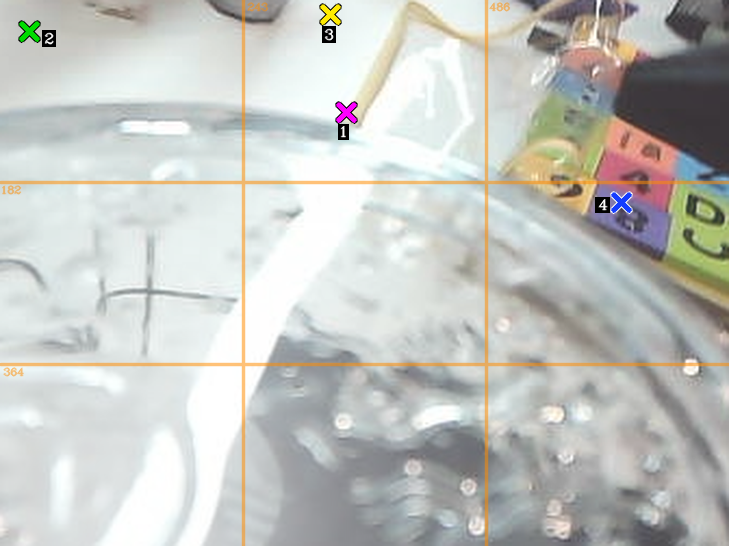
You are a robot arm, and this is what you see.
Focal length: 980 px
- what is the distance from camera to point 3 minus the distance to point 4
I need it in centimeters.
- ~20.7 cm
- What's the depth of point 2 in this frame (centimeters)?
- ~66.9 cm
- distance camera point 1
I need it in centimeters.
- ~72.6 cm
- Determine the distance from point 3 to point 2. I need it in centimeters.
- ~27.4 cm
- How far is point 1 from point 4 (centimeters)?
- ~21.0 cm
